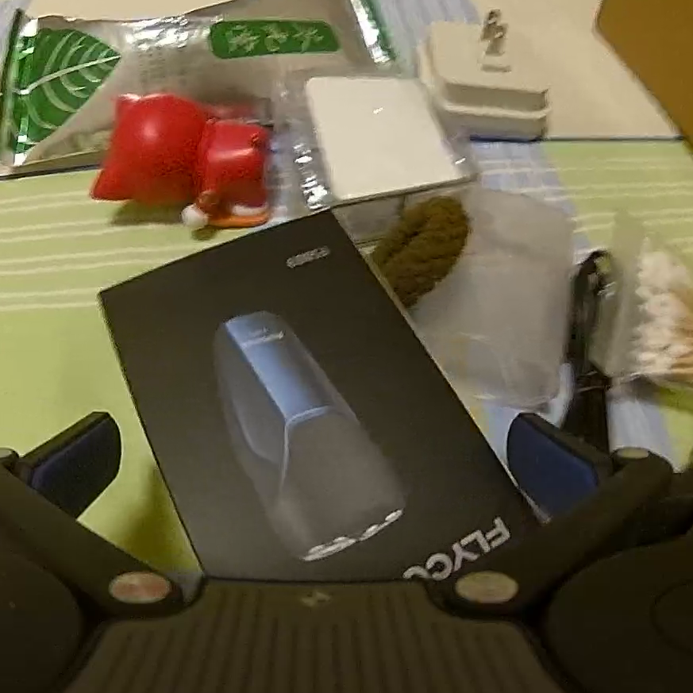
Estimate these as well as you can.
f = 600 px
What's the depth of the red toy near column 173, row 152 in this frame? About 0.216 meters.
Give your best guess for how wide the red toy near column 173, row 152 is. About 0.041 meters.
